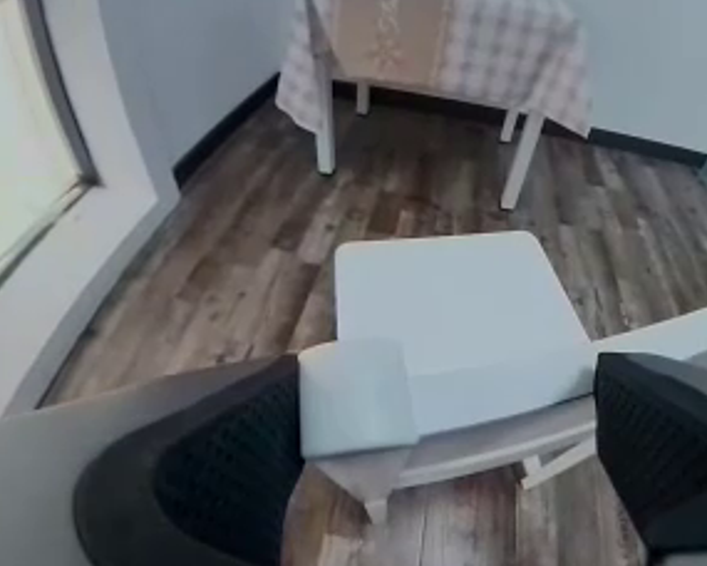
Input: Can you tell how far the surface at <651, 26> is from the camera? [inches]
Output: 40.4 inches.
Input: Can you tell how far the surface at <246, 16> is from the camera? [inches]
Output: 53.5 inches.
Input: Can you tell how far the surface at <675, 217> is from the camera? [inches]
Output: 49.8 inches.
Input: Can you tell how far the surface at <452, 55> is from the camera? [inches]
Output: 34.9 inches.
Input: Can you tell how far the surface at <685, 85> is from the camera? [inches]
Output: 45.8 inches.
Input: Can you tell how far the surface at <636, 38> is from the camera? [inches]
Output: 43.2 inches.
